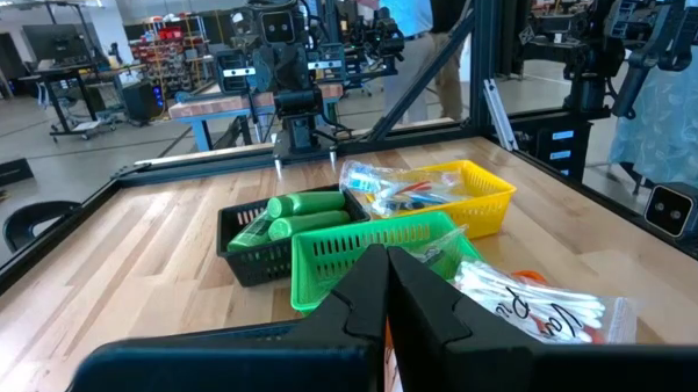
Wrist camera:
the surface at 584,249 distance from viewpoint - 387 mm.
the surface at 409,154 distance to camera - 722 mm.
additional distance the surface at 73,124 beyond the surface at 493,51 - 3830 mm.
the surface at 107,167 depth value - 3714 mm.
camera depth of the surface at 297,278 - 303 mm.
